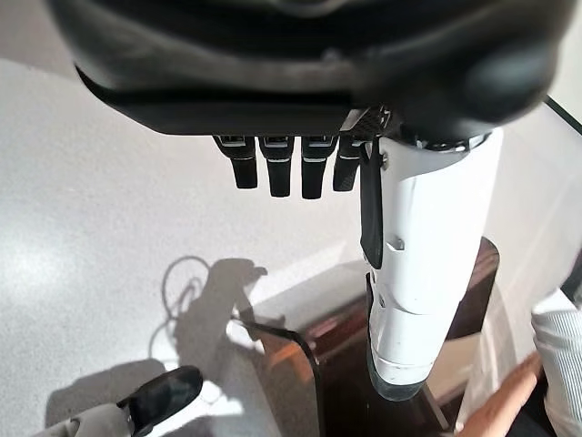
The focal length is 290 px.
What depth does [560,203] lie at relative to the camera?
1012mm

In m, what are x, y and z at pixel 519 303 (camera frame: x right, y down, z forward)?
(0.587, 0.236, 0.773)

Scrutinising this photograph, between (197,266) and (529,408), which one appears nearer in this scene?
(529,408)

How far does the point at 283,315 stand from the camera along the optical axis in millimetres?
581

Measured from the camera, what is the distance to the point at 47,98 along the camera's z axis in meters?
0.645

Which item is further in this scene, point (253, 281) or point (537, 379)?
point (253, 281)

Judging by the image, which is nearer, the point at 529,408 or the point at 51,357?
the point at 529,408

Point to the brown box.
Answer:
(363, 356)

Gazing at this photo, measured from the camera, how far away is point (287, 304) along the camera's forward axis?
0.592 m

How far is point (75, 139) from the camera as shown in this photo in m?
0.621

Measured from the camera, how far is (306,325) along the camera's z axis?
0.831ft

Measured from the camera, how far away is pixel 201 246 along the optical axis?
0.596 meters

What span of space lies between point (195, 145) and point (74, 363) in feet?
1.557

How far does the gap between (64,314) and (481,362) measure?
842 millimetres

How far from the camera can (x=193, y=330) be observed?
527 millimetres

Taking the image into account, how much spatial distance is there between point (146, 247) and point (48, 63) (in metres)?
0.526

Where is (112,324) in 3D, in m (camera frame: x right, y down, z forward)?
(-0.314, 0.186, 0.497)

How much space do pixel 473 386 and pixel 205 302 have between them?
59.7 centimetres
